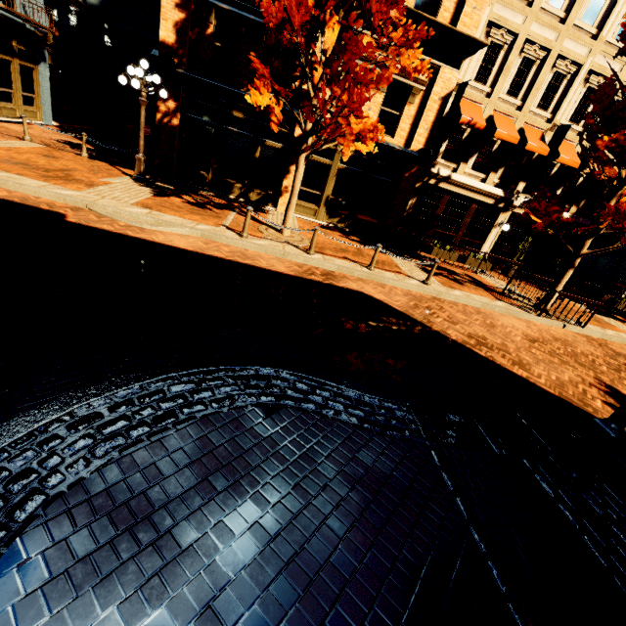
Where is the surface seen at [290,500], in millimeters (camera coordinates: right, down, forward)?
(-200, 1629, 2723)

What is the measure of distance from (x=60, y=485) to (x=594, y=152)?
49.1 feet

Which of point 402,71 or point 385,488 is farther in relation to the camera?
point 402,71

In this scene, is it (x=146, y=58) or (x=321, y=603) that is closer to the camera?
(x=321, y=603)

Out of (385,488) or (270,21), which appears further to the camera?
(270,21)

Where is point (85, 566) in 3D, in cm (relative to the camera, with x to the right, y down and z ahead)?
(-147, 164, 202)

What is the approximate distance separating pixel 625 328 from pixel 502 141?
9792 millimetres

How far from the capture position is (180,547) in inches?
88.1

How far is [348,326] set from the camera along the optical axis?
6.25 m

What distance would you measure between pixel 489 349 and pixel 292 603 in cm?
682

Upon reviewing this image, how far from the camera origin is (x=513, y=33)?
12406mm

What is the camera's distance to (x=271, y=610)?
6.59 ft

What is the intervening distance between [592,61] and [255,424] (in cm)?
1928

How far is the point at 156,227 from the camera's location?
7.90m

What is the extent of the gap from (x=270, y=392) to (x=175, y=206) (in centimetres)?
834

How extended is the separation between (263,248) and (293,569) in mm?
7494

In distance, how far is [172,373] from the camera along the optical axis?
3.68 m

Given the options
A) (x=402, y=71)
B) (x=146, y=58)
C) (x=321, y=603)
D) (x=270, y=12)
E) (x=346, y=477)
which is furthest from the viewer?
(x=146, y=58)

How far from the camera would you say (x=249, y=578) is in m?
2.14

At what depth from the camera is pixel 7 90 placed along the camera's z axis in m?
14.6

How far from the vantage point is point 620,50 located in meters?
9.36

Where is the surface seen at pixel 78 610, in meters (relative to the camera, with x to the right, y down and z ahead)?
(-1.37, 1.75, 1.83)

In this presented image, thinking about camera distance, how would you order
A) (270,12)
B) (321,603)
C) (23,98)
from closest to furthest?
(321,603) → (270,12) → (23,98)
